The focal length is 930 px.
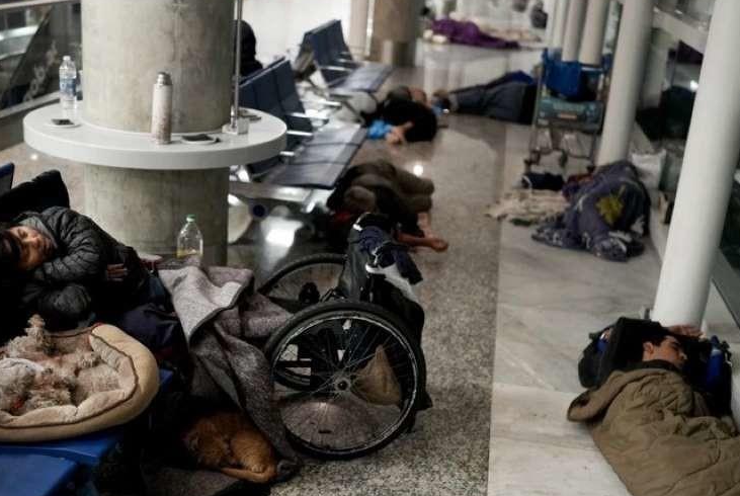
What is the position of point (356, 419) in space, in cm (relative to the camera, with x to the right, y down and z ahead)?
(-5, 70, 379)

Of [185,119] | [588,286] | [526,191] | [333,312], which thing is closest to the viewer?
[333,312]

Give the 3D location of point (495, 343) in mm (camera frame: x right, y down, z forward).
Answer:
(650, 497, 4863)

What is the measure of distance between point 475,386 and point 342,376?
1048 millimetres

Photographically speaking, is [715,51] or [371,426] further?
[715,51]

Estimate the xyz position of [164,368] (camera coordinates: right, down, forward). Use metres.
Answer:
(-0.73, 0.43, 3.27)

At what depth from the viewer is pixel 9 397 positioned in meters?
2.80

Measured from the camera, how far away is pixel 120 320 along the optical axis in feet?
11.1

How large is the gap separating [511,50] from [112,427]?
17132 millimetres

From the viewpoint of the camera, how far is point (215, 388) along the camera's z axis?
3.38 meters

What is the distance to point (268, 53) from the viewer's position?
1544 centimetres

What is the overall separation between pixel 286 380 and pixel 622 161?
4.44m

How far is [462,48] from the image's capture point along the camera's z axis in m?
18.6

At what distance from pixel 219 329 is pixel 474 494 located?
112 cm

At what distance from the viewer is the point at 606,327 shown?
4.74m

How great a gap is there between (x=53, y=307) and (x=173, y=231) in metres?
1.31

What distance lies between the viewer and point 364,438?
146 inches

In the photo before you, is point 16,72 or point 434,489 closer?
point 434,489

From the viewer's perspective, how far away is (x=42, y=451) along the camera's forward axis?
2.65 metres

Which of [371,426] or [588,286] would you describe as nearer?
[371,426]

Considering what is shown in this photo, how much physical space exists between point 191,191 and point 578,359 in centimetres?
211

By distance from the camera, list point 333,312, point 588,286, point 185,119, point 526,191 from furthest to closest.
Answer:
1. point 526,191
2. point 588,286
3. point 185,119
4. point 333,312

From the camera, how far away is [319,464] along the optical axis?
139 inches
